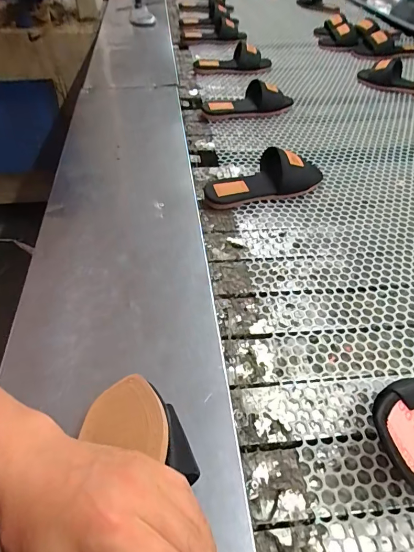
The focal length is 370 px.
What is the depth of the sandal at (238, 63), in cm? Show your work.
Edge pixels: (193, 63), (271, 61)
True size ~ 22.7 cm
Size in pixels = sqrt((271 - 193)**2 + (63 - 61)**2) = 78 px
Distance from the camera = focal length * true size / size in pixels = 370 * 22.7 / 78 = 107.7 cm
